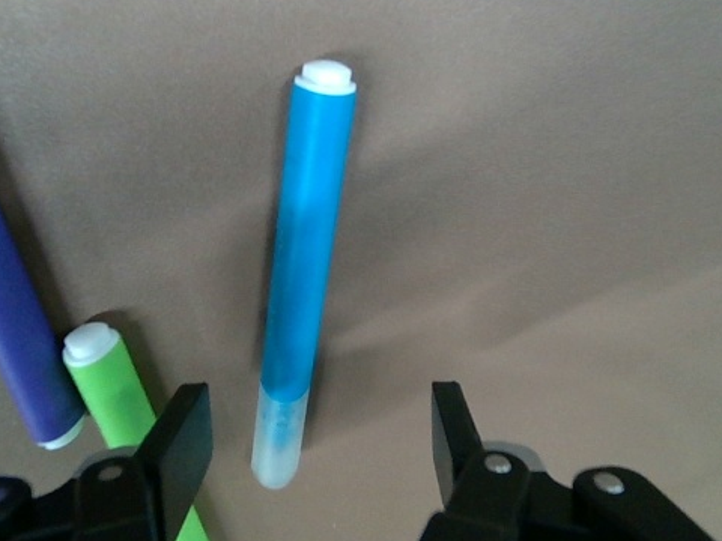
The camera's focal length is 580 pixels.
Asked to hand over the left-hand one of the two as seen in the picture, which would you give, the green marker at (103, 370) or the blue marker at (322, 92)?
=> The green marker
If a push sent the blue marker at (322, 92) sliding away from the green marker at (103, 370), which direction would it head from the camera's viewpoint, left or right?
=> Right
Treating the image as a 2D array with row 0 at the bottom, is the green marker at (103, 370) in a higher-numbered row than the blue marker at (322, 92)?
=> No
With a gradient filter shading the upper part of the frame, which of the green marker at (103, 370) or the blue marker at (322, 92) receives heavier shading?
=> The blue marker
